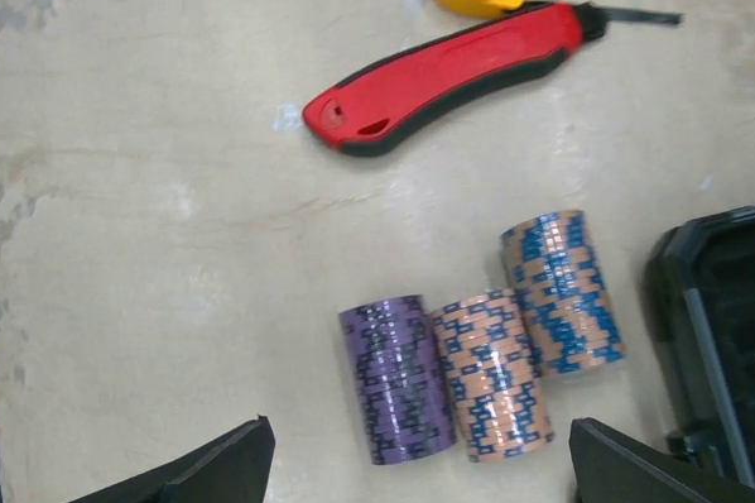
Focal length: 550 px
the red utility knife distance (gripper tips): 19.5cm.
